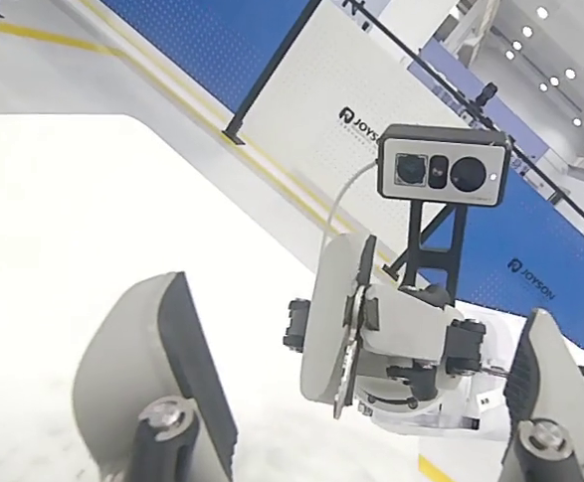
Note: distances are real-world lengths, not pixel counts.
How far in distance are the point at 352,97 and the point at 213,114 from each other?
101.0cm

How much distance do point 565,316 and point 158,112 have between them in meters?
2.972

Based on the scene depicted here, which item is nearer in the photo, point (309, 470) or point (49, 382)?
point (49, 382)

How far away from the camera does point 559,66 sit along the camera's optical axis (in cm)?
642.8

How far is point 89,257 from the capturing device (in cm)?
45.5

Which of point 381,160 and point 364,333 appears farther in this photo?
point 381,160

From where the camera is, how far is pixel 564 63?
6399mm

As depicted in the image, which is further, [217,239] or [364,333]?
[217,239]

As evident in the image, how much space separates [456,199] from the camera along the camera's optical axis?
0.242 meters

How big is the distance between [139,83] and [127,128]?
2.676m

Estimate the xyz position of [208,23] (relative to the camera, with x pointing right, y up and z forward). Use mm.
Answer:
(-527, 1401, 3421)

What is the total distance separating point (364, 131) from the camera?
10.868ft

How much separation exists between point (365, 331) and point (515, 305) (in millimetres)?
3453

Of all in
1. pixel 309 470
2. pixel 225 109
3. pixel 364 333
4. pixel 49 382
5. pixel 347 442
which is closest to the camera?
pixel 364 333

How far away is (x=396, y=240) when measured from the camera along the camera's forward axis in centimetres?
345.5

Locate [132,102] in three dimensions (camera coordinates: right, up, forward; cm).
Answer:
(-85.1, 73.7, 286.5)

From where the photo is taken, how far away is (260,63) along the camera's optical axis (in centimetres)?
339.6

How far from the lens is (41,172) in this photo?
20.23 inches

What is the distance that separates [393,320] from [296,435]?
316 millimetres

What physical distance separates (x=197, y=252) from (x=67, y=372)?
254 millimetres

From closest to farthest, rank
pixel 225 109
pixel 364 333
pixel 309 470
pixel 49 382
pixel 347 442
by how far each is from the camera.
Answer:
pixel 364 333
pixel 49 382
pixel 309 470
pixel 347 442
pixel 225 109

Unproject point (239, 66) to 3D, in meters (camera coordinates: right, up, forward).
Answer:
(-0.335, 1.150, 3.442)

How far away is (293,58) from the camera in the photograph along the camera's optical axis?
3325mm
